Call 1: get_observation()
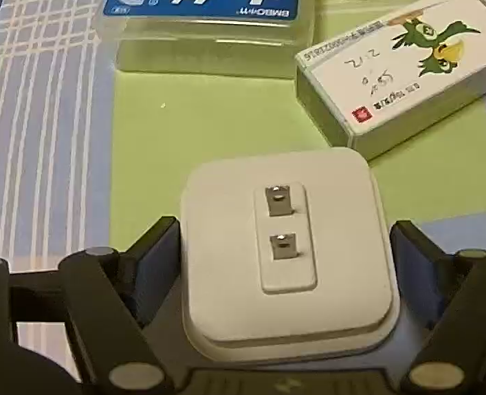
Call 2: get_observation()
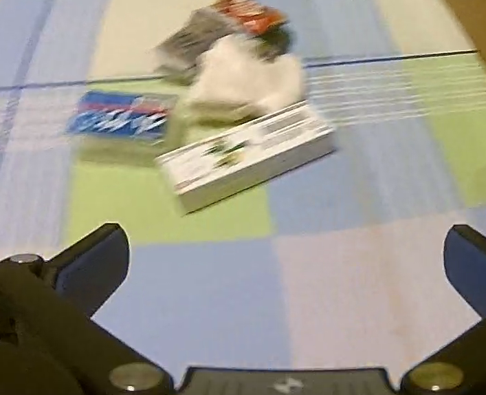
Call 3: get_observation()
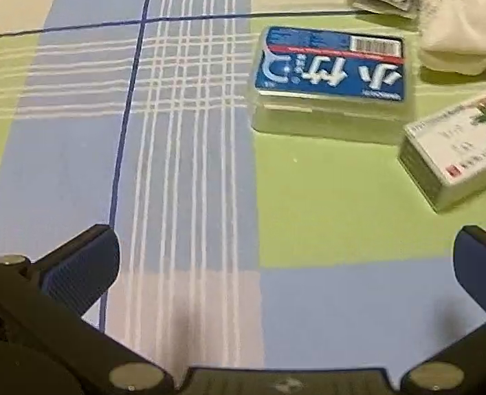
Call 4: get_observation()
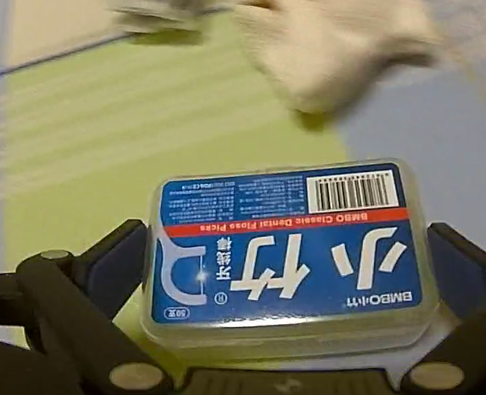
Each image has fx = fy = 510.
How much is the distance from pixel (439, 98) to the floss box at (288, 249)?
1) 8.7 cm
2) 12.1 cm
2) 12.1 cm
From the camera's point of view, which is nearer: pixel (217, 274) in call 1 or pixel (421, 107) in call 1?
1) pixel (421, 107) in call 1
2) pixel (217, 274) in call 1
2) pixel (217, 274) in call 1
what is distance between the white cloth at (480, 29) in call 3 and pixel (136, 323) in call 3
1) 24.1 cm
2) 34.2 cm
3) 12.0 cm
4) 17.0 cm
1) 24.1 cm
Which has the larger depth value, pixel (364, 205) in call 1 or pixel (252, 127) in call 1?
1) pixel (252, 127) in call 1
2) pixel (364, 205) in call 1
1) pixel (252, 127) in call 1
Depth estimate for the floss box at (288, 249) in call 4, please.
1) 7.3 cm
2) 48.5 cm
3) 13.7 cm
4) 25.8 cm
3) 13.7 cm
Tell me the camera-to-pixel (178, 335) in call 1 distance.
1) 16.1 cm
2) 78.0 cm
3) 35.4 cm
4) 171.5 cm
1) 16.1 cm
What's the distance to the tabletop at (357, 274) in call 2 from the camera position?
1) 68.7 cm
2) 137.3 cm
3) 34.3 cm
3) 34.3 cm
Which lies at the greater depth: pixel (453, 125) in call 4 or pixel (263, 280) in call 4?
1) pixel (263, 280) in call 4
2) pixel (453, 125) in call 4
2) pixel (453, 125) in call 4
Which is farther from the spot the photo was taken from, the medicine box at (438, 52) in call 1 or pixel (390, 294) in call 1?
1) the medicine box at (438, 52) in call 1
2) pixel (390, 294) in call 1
1) the medicine box at (438, 52) in call 1
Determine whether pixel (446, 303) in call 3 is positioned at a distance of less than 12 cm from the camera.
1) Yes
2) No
2) No
